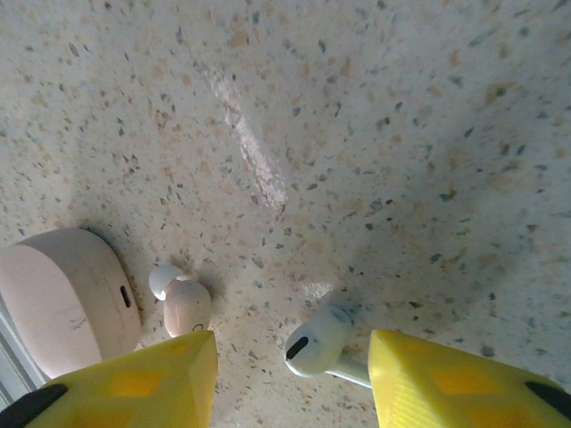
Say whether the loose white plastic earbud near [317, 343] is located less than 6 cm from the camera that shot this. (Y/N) N
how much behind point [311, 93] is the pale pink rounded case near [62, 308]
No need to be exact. 3 cm
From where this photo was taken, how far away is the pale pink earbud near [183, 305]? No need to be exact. 11 cm
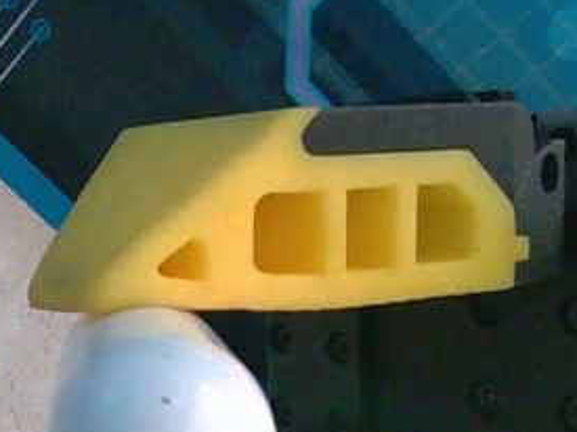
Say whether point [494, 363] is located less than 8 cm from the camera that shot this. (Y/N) N
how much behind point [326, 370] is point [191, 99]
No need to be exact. 51 cm
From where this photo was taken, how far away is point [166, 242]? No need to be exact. 9 cm
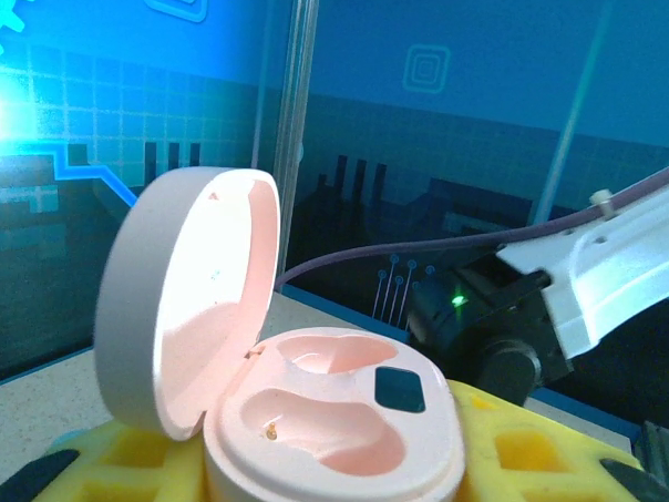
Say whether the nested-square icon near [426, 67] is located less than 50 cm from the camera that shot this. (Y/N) N
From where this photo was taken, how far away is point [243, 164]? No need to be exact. 82 cm
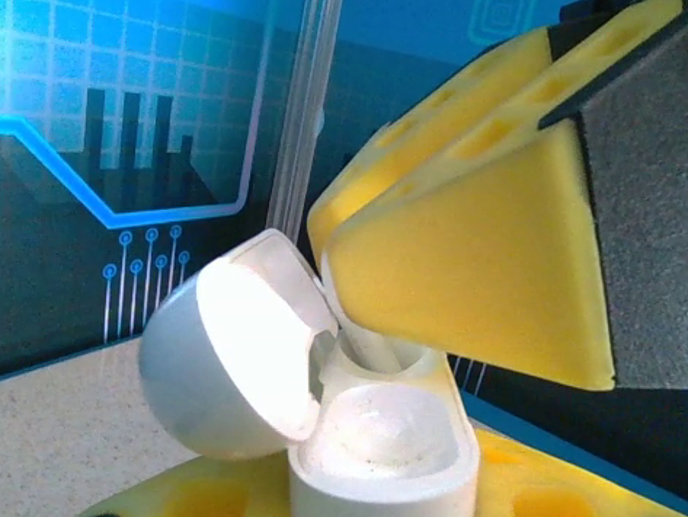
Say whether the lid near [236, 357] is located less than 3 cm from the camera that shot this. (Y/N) N
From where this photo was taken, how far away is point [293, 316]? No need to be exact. 8 cm
